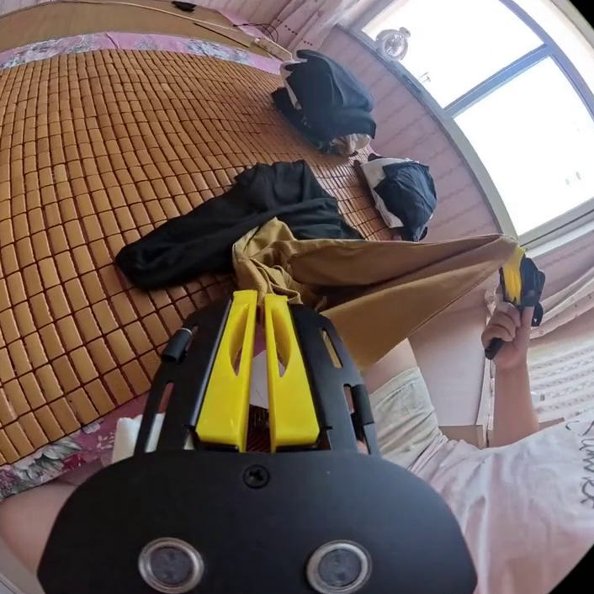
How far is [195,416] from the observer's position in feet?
0.200

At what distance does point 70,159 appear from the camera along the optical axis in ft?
0.698

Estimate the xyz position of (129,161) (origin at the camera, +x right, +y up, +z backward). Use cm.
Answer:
(-26.0, 22.0, -27.9)

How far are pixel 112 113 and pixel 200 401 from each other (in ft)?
1.737

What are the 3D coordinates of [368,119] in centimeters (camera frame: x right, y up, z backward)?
(22.6, 51.6, -57.0)

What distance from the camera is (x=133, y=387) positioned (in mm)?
216

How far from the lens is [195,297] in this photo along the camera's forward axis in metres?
0.297

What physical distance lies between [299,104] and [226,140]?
0.291 meters

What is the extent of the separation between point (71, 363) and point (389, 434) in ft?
1.358

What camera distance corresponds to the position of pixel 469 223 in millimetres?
1256

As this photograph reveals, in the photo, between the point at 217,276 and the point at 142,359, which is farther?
the point at 217,276

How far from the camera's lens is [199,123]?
15.53 inches

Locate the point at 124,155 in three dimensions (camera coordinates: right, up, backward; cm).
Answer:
(-27.3, 23.2, -27.5)

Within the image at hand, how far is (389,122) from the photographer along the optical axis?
1266mm

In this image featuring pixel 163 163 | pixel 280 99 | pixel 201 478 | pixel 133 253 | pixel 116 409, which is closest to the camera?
pixel 201 478

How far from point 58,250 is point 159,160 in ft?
0.731

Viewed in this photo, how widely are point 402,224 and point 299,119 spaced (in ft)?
1.450

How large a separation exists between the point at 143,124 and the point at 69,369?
0.432 m

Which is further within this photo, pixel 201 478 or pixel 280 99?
pixel 280 99

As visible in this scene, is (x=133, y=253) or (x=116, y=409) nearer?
(x=116, y=409)

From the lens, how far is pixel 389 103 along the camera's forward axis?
1.204m

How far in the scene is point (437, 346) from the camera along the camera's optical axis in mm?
1361

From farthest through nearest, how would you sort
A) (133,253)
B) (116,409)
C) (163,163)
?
(163,163)
(133,253)
(116,409)
